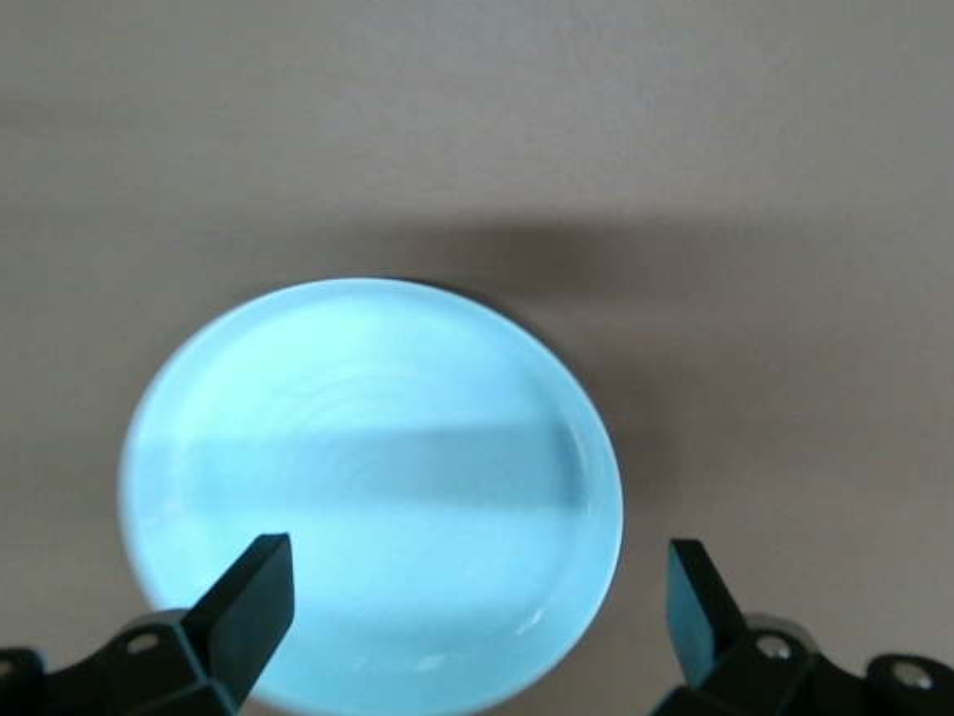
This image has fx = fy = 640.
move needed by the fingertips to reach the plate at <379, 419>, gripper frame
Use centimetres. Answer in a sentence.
The end effector reaches the plate at <379, 419> with its fingertips after moving 4.5 centimetres left, 1.3 centimetres up and 8.2 centimetres forward.

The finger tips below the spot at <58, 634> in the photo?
No.

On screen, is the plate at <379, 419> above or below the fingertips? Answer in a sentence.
In the picture, the plate at <379, 419> is above the fingertips.

